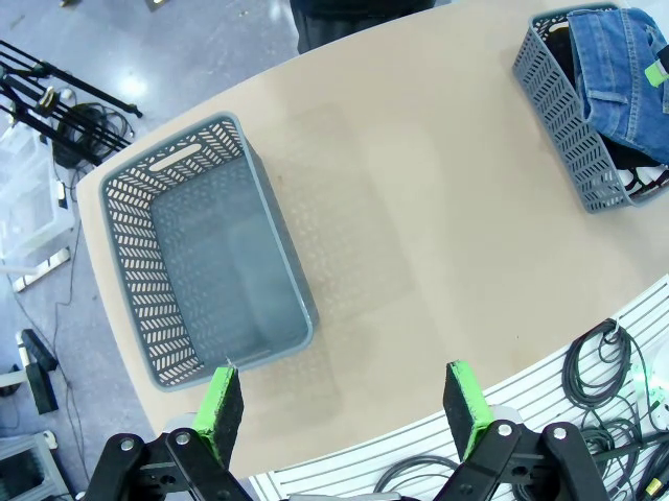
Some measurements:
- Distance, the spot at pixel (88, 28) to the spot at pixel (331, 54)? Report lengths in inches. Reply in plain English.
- It's about 84.7 inches.
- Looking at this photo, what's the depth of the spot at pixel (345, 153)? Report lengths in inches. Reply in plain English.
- Approximately 21.5 inches.
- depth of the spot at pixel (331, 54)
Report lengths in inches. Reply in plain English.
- The depth is 22.1 inches.
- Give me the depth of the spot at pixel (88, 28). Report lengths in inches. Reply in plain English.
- 65.9 inches.
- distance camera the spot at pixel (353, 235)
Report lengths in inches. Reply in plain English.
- 21.0 inches or so.
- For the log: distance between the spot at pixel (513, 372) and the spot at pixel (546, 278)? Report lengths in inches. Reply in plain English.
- I get 5.8 inches.
